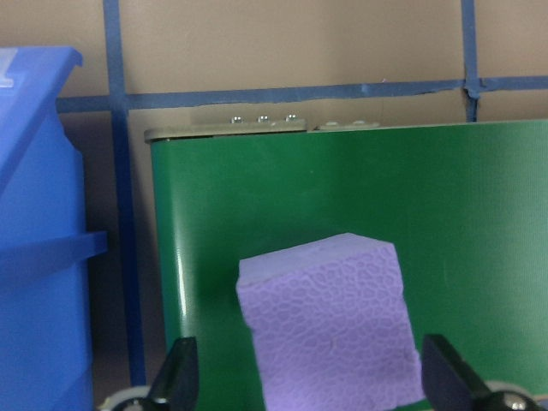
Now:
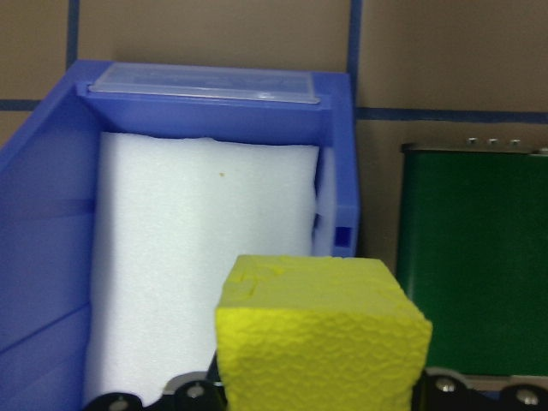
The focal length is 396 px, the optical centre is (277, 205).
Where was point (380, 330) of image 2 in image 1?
moved
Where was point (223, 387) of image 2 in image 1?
on the gripper
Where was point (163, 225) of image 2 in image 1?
out of view
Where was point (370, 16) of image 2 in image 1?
out of view
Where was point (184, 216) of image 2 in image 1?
out of view
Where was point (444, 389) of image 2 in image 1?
on the gripper
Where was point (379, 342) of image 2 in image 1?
moved
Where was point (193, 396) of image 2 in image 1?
on the gripper
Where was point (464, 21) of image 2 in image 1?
out of view
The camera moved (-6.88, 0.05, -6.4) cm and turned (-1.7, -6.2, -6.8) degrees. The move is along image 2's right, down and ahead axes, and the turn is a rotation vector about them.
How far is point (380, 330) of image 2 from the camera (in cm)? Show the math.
Match in image 1: it moved, so can't triangulate
Depth ≈ 10.8 cm
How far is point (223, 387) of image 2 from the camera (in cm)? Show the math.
Match in image 1: it moves with the camera, so can't triangulate
Depth ≈ 11.2 cm
